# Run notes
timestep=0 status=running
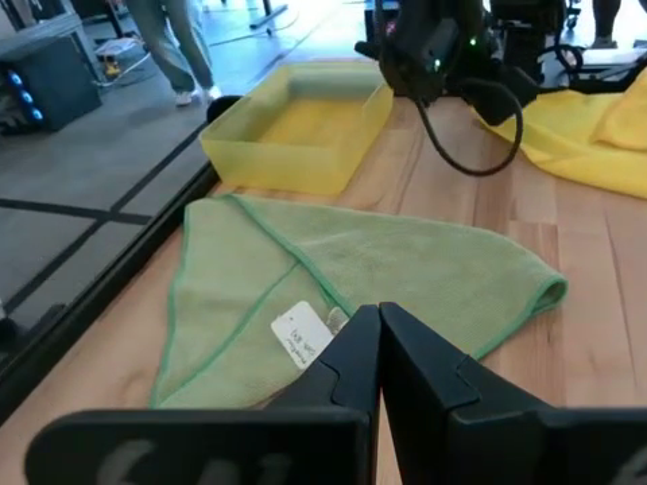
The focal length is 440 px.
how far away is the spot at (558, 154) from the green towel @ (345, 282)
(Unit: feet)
1.0 feet.

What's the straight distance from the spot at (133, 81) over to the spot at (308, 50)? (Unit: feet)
4.9 feet.

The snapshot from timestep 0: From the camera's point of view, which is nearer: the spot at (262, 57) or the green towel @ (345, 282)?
The green towel @ (345, 282).

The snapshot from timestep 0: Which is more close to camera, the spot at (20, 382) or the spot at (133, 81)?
The spot at (20, 382).

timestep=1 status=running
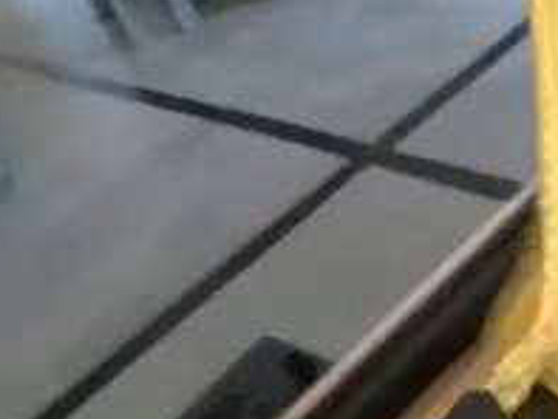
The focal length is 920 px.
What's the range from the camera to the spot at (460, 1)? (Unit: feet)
9.4 feet.

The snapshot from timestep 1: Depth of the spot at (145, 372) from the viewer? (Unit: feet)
6.3 feet.

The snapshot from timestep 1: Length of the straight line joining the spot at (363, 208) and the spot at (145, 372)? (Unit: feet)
2.0 feet.

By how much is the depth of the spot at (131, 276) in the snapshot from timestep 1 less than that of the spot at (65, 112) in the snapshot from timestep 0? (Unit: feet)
2.9 feet.

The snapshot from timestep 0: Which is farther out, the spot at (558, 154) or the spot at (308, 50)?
The spot at (308, 50).

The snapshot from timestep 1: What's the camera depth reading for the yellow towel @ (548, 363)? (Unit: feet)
0.3 feet.

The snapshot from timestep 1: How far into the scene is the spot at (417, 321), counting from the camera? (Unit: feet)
1.2 feet.

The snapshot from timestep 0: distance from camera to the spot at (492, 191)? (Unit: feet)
1.6 feet.

